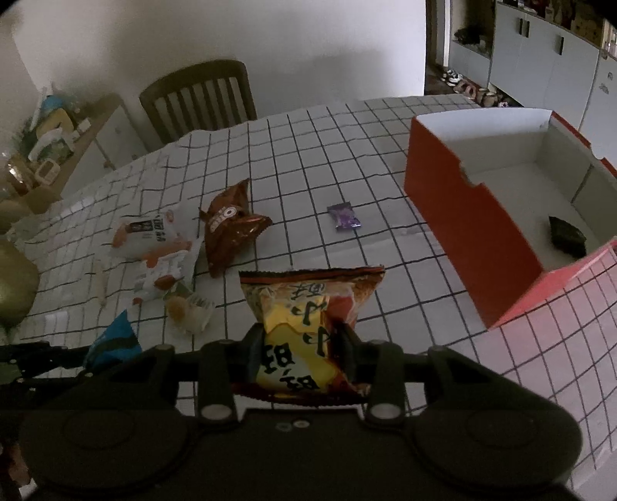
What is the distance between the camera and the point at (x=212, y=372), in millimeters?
Estimated at 74mm.

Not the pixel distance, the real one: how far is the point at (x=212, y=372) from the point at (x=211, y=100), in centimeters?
Around 112.3cm, point to point.

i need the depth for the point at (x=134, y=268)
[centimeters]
Depth: 34.0cm.

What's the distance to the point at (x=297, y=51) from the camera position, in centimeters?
The depth is 87.4cm.

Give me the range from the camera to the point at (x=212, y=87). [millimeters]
Close to 885mm.

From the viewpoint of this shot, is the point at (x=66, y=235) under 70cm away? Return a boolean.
True

